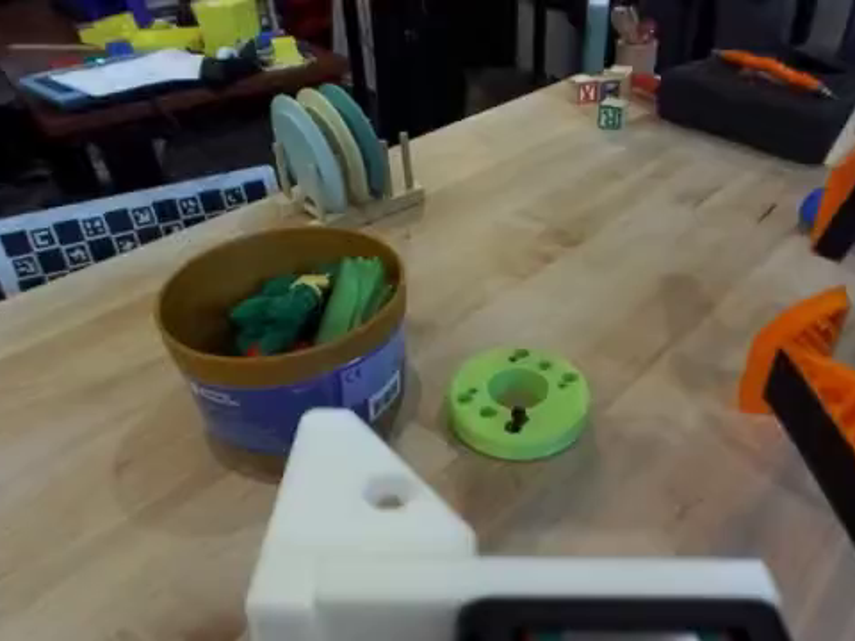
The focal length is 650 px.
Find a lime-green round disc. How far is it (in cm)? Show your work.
Position in the image: (517, 392)
Opposite edges: (447, 404), (588, 404)
Size in the image = 588 − 447 = 141 px
Real size ≈ 8.5 cm
Depth = focal length × real size ÷ size in the image = 650 × 8.5 ÷ 141 = 39.2 cm
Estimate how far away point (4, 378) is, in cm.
45.7
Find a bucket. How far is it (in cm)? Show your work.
Position in the image: (255, 392)
Opposite edges: (178, 363), (402, 315)
Size in the image = √((402 − 178)² + (363 − 315)²) = 229 px
Real size ≈ 11.2 cm
Depth = focal length × real size ÷ size in the image = 650 × 11.2 ÷ 229 = 31.8 cm
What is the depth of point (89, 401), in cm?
43.4
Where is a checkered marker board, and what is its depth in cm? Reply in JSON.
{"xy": [45, 243], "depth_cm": 141.6}
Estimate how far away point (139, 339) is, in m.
0.49
